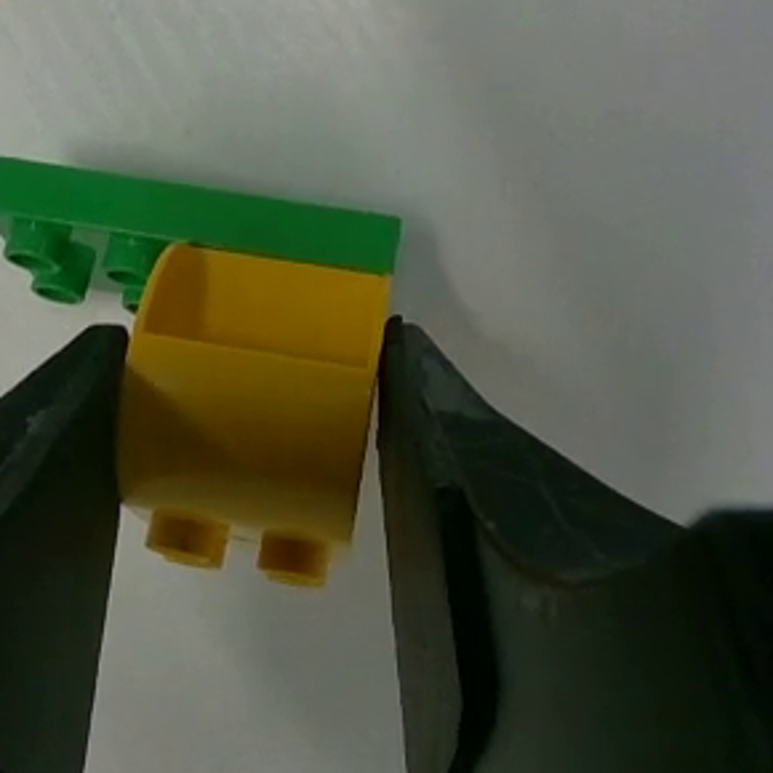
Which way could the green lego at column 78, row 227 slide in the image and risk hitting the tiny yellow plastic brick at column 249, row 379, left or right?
right
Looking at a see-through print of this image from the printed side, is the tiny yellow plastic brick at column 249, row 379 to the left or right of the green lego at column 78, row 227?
right
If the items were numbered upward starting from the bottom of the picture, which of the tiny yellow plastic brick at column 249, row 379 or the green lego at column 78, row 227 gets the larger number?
the green lego
